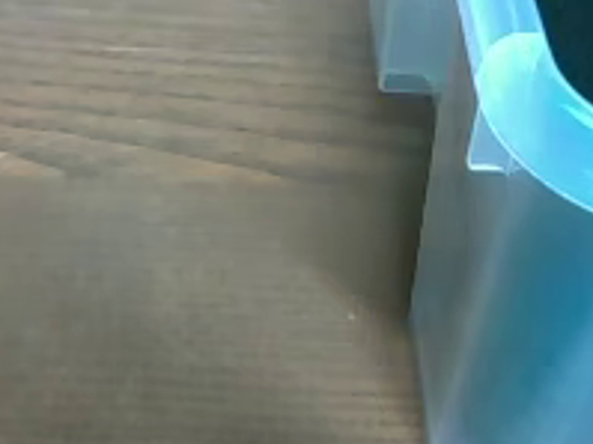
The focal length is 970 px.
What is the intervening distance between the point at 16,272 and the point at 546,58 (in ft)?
0.607

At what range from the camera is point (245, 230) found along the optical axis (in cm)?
30.4

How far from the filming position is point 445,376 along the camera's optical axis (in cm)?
22.5

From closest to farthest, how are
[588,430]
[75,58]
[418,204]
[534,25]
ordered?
1. [534,25]
2. [588,430]
3. [418,204]
4. [75,58]

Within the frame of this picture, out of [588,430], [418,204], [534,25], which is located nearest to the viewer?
[534,25]

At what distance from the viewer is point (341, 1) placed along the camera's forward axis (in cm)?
39.8

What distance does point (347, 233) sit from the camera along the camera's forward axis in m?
0.308

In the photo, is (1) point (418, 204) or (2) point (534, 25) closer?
(2) point (534, 25)

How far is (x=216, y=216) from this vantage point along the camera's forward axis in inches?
12.10

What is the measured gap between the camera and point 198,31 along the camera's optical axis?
1.226 ft

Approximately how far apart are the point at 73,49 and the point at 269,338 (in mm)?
149

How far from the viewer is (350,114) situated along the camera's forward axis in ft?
1.142

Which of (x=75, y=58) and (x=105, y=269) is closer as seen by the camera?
(x=105, y=269)

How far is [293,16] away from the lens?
0.386 metres

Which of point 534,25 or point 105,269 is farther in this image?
point 105,269

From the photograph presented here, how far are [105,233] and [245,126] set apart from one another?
6.9 cm

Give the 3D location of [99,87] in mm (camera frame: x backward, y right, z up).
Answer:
(-345, -71, 48)

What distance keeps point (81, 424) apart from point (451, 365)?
99 mm

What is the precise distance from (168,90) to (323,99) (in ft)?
0.184

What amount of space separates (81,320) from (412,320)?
9.5cm

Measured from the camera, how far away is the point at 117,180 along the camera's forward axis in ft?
1.029

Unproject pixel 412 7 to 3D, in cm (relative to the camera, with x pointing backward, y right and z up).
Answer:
(-33.2, 3.9, 7.3)

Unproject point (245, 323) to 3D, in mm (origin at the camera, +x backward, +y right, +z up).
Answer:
(-279, -15, -29)
